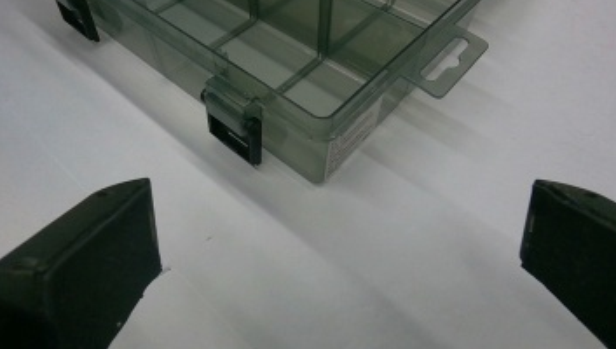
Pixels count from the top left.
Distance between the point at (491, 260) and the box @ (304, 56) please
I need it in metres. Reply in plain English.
Approximately 0.128 meters.
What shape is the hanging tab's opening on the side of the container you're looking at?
A long slot with a notch
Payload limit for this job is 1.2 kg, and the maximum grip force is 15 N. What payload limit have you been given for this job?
1.2 kg
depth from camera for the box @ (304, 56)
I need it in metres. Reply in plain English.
Depth: 0.195 meters.
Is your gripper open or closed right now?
My gripper is open, with its two fingers spread wide apart.
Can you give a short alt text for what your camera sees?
Clear compartment box between gripper fingers
